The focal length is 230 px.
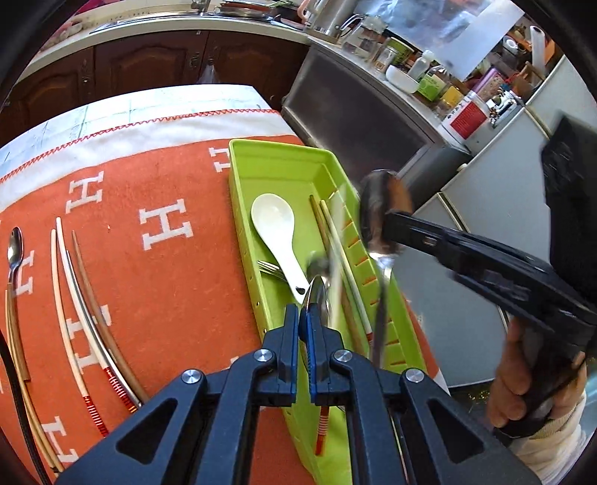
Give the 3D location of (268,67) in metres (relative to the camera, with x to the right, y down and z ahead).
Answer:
(-0.107, -0.683, 0.633)

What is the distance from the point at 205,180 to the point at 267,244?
0.325 ft

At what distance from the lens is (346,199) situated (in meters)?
0.22

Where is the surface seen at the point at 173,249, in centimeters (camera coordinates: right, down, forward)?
(-10.2, -0.3, 17.0)

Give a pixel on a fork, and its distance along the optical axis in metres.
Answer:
[268,269], 0.188 metres

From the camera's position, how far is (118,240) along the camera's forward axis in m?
0.15

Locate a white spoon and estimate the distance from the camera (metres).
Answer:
[272, 219], 0.206 metres

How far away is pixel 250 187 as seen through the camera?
22.7 cm

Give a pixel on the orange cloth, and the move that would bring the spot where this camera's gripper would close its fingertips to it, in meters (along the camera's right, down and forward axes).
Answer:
(168, 297), offset (-0.096, -0.001, 0.020)

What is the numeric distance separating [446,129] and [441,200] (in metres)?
0.21

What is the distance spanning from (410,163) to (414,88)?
10.03 inches

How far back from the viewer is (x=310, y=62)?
0.61 meters

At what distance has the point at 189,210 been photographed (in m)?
0.19

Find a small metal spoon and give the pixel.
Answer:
(15, 246)

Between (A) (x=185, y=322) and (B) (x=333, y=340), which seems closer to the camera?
(B) (x=333, y=340)

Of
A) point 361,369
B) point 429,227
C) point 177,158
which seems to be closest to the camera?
point 361,369

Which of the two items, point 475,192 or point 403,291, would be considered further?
point 403,291

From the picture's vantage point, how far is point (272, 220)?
206 millimetres

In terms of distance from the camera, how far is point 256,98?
0.35 meters

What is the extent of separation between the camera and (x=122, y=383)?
0.10 m

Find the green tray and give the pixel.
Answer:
(276, 163)

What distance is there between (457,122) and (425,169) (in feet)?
0.60
